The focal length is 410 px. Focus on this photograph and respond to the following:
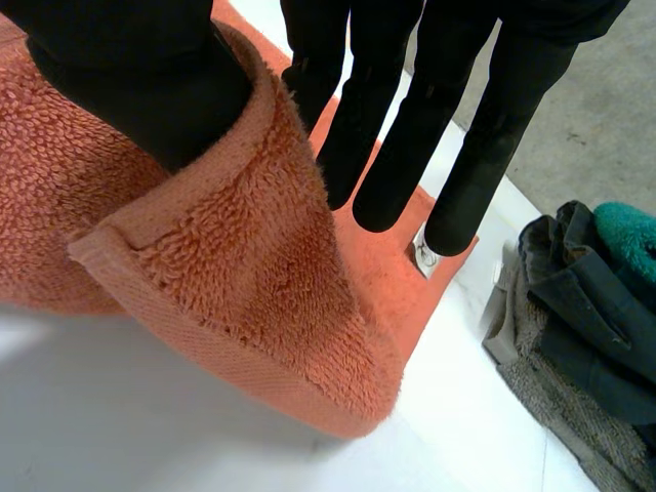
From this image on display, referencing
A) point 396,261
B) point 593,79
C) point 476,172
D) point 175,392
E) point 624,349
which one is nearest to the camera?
point 476,172

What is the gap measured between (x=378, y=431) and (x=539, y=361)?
5.80 inches

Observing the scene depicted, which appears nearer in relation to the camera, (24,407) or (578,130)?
(24,407)

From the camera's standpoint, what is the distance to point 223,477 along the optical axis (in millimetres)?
149

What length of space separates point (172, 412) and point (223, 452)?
0.025m

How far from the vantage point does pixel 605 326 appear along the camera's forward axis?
0.232 meters

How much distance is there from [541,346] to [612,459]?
0.093m

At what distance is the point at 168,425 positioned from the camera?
148mm

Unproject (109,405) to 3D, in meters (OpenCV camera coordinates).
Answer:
(-0.076, 0.057, 0.141)

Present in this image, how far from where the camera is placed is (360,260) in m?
0.274

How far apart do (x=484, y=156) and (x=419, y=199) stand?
266mm

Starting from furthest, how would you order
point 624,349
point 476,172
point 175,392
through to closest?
1. point 624,349
2. point 175,392
3. point 476,172

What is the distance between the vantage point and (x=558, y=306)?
0.849 ft

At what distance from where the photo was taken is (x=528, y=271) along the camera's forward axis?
1.076 feet

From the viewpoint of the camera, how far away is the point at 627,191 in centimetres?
58.0

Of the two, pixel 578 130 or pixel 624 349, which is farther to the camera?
pixel 578 130

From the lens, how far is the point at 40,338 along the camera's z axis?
0.141 metres

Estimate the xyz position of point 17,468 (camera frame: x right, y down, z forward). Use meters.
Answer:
(-0.091, 0.067, 0.118)

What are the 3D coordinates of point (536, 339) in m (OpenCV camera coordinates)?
(0.148, 0.068, 0.280)

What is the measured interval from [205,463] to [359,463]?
0.073 meters

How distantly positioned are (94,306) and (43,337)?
19 mm

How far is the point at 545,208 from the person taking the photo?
0.643 metres
